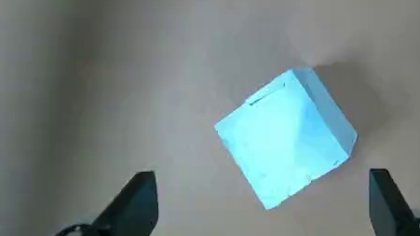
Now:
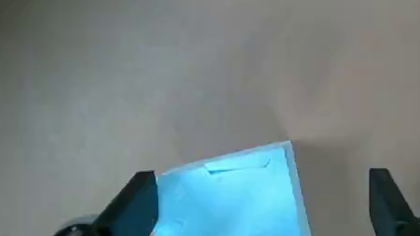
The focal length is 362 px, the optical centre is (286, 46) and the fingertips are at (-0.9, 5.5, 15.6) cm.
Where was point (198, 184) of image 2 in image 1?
[246, 114]
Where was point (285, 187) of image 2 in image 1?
[304, 99]
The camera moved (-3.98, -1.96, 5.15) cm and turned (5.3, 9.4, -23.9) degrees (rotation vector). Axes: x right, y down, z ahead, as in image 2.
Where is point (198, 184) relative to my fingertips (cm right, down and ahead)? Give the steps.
In image 1: (246, 114)
Lens distortion: small
Corrected for the turn = (246, 114) rotated by (-5.3, -9.4, 23.9) degrees = (151, 116)
Shift in y = 116 - 184 = -68 px
Pixels from centre = 116 - 46 = 70 px
Depth = (focal length · move down - pixels from centre · move ahead) / shift = (362 · (-1.96) - 70 · 5.15) / (-68) = (-709.52 - 360.5) / (-68) = -1070.02 / (-68) = 15.7 cm
Right of the camera = (x - centre x) · depth / focal length = (198 - 286) · 15.7 / 362 = -3.8 cm
Down from the camera = (y - centre y) · depth / focal length = (184 - 46) · 15.7 / 362 = 6.0 cm
From the fingertips = (right, down, depth) - fingertips = (-3.8, 6.0, 15.7) - (-0.9, 5.5, 15.6) = (-2.9, 0.5, 0.1) cm
Between the fingers? maybe
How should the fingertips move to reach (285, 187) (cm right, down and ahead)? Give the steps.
In image 1: (304, 99)
Lens distortion: small
Corrected for the turn = (304, 99) rotated by (-5.3, -9.4, 23.9) degrees = (215, 124)
Shift in x = 215 - 285 = -70 px
Pixels from centre = 215 - 286 = -71 px
Depth = (focal length · move right - pixels from centre · move ahead) / shift = (362 · (-3.98) - (-71) · 5.15) / (-70) = (-1440.76 - (-365.65)) / (-70) = -1075.11 / (-70) = 15.4 cm
Right of the camera = (x - centre x) · depth / focal length = (285 - 286) · 15.4 / 362 = 0.0 cm
Down from the camera = (y - centre y) · depth / focal length = (187 - 46) · 15.4 / 362 = 6.0 cm
From the fingertips = (right, down, depth) - fingertips = (0.0, 6.0, 15.4) - (-0.9, 5.5, 15.6) = (0.9, 0.5, -0.2) cm
Between the fingers? yes
